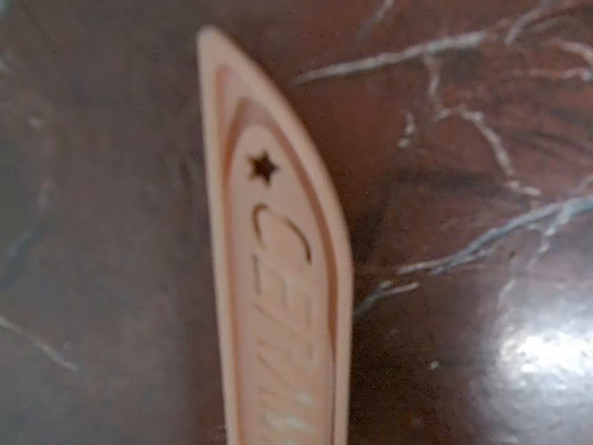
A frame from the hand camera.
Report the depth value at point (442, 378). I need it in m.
0.074

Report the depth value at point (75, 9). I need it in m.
0.067

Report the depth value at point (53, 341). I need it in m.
0.080

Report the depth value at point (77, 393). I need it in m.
0.083

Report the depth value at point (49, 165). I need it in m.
0.073

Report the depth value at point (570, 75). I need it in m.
0.060

